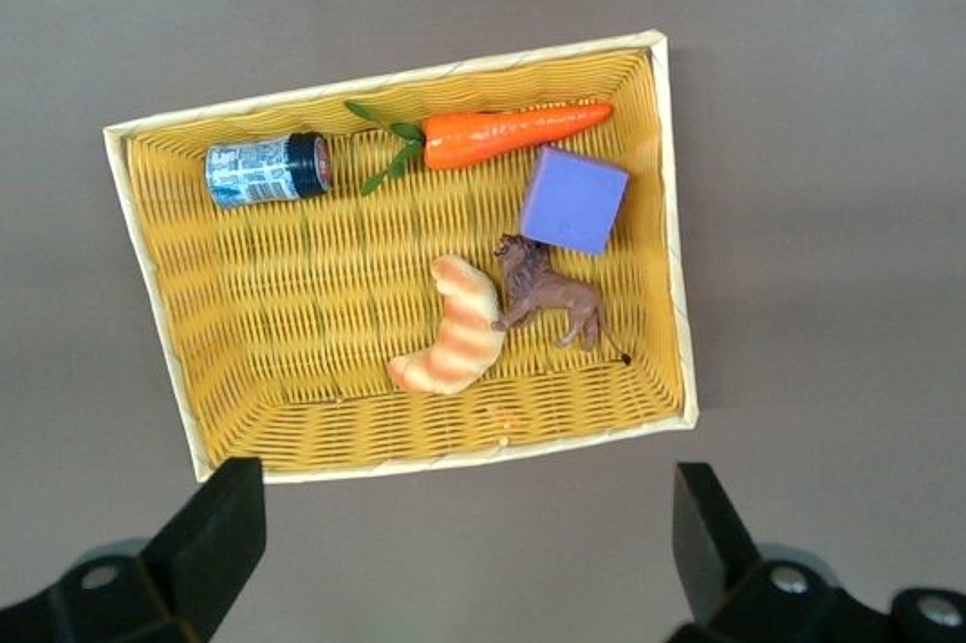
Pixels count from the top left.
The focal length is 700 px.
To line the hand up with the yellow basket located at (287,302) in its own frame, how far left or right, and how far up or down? left 17.6 cm / down 5.1 cm
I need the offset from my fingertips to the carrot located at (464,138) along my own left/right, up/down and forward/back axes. left 2.7 cm / up 8.1 cm / forward 35.2 cm
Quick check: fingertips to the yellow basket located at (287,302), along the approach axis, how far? roughly 40.0 cm
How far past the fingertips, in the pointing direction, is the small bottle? roughly 34.1 cm
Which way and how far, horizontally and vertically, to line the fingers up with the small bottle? left 18.1 cm / up 5.6 cm
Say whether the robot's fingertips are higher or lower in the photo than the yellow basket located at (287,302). lower
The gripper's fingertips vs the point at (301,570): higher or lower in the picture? higher
